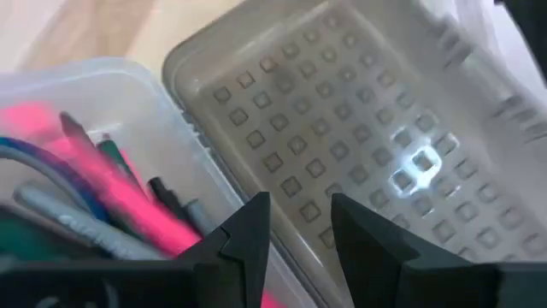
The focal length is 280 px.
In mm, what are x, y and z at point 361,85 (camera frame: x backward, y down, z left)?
(-201, -51, -63)

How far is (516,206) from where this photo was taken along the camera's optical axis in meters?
0.187

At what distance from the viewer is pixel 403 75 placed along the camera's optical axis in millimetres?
216

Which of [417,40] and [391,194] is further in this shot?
[417,40]

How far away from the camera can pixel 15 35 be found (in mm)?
153

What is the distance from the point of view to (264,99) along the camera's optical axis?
0.176 meters

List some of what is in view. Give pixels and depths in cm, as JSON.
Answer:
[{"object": "hinged lid", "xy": [360, 146], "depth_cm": 17.8}]

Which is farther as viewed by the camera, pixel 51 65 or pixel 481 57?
pixel 481 57

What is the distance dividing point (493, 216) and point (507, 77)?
0.148 m

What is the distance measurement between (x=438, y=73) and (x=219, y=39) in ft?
0.577

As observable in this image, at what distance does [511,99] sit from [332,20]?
16.8 cm

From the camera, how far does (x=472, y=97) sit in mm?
225

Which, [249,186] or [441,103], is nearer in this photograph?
[249,186]

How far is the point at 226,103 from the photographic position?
169 millimetres

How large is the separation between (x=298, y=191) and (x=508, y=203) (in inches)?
5.78

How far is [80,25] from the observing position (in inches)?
6.51

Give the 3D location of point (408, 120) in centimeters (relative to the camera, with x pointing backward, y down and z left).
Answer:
(-19.8, -2.5, -9.5)

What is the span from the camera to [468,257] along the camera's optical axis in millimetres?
161
